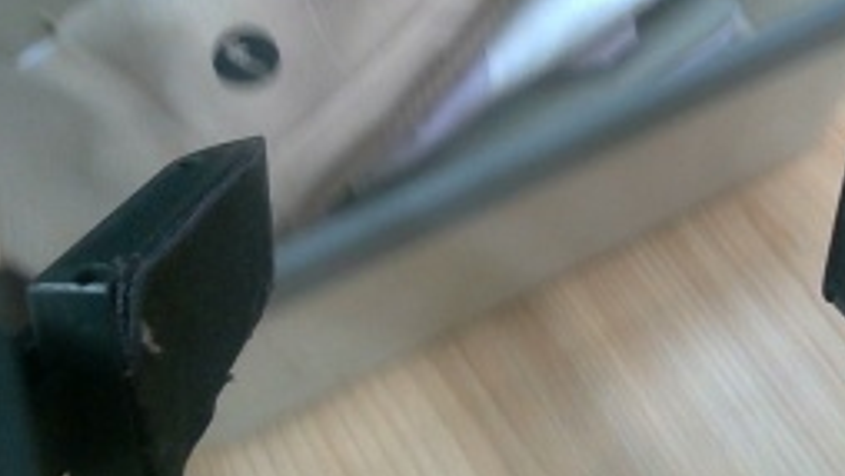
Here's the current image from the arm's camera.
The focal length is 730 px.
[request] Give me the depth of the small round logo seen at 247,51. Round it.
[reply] 19 centimetres
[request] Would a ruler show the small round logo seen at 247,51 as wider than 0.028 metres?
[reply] no
